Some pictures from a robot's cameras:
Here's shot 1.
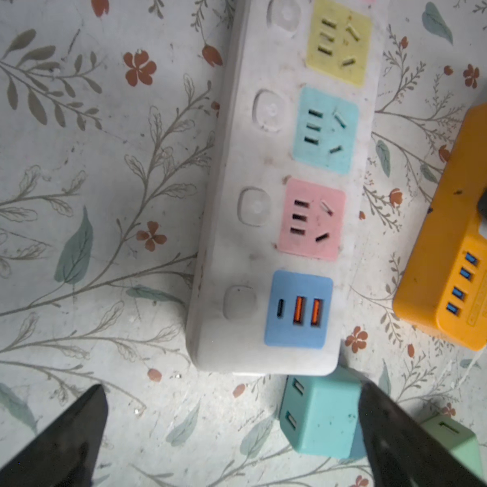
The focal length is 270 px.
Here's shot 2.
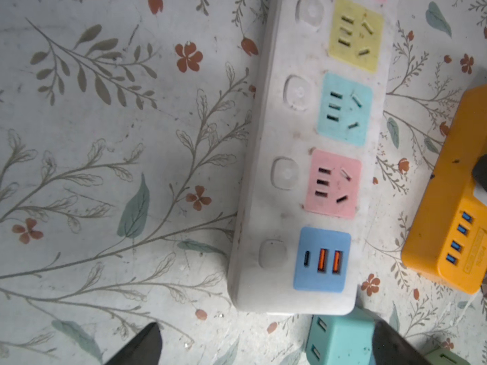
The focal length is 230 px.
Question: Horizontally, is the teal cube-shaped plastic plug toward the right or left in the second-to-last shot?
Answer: right

